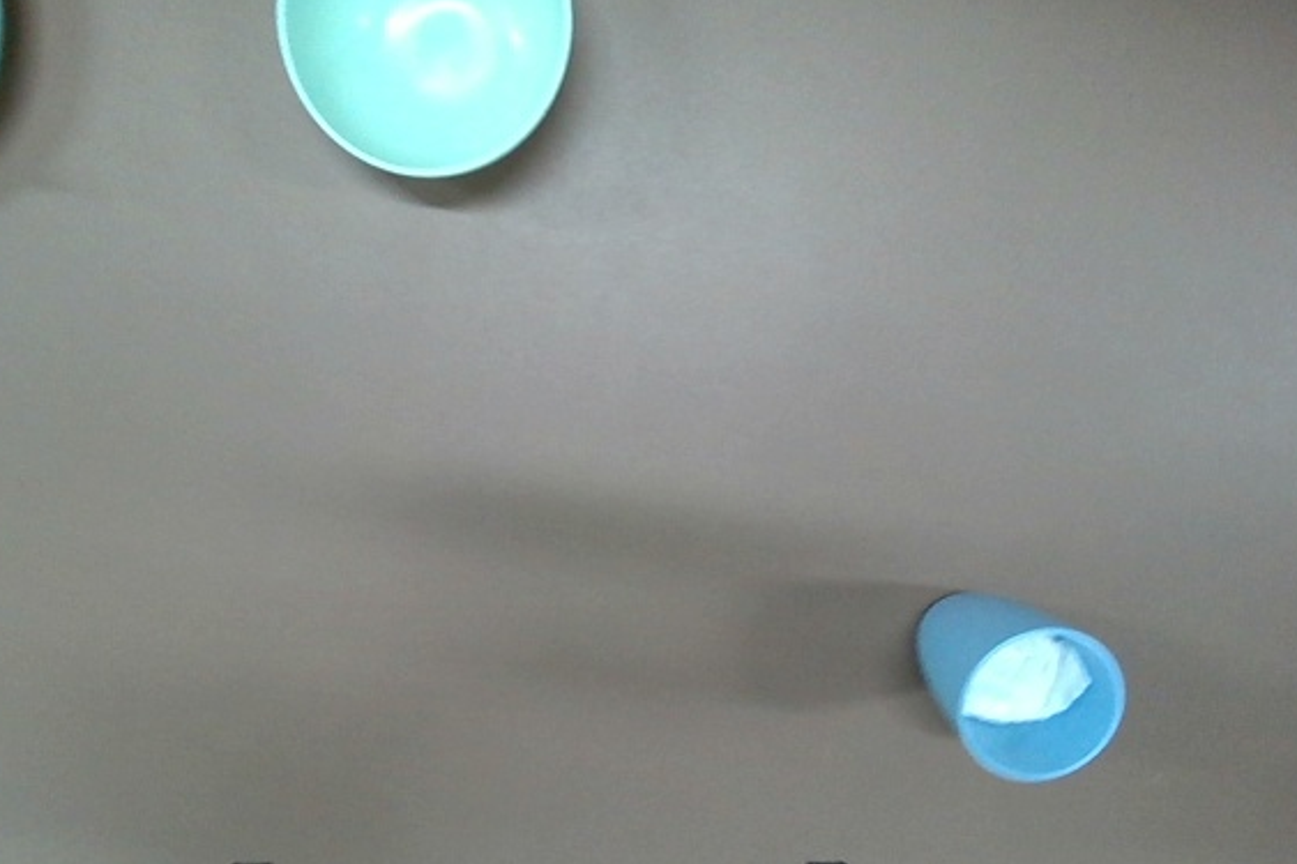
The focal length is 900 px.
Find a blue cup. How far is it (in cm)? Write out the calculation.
Position in the image: (964, 627)
Opposite edges: (977, 759), (1049, 615)
Size in pixels = √((1049 − 977)² + (759 − 615)²) = 161 px
Actual size ≈ 7.9 cm
Depth = focal length × actual size / size in pixels = 900 × 7.9 / 161 = 44.2 cm
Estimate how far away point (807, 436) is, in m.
0.501
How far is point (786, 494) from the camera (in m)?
0.509
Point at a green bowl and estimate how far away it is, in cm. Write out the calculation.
Position in the image: (431, 79)
Opposite edges: (291, 79), (563, 79)
Size in pixels = 563 − 291 = 272 px
Actual size ≈ 12.8 cm
Depth = focal length × actual size / size in pixels = 900 × 12.8 / 272 = 42.4 cm
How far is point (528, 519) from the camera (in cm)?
51.3
